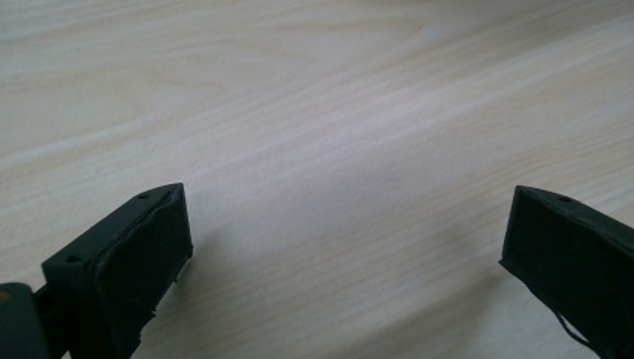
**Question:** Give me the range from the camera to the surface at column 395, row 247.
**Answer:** 101 millimeters

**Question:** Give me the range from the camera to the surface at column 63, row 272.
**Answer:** 53 millimeters

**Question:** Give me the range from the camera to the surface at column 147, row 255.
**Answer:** 68 millimeters

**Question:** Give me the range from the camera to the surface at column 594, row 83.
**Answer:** 134 millimeters

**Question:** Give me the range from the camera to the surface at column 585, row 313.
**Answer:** 64 millimeters

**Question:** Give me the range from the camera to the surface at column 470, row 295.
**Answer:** 96 millimeters

